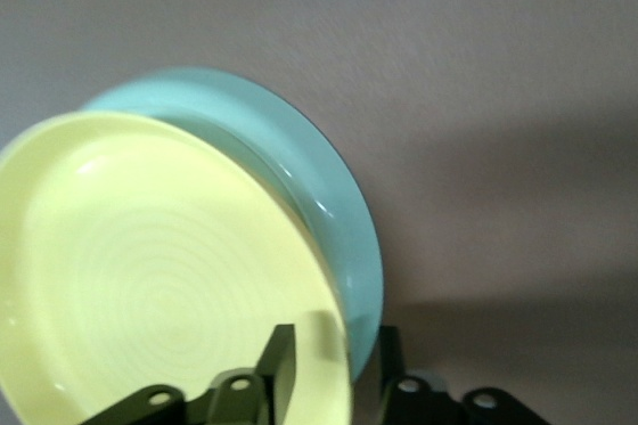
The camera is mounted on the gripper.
The bright yellow round plate near <153, 264> sits 9.4 cm from the gripper's fingertips.
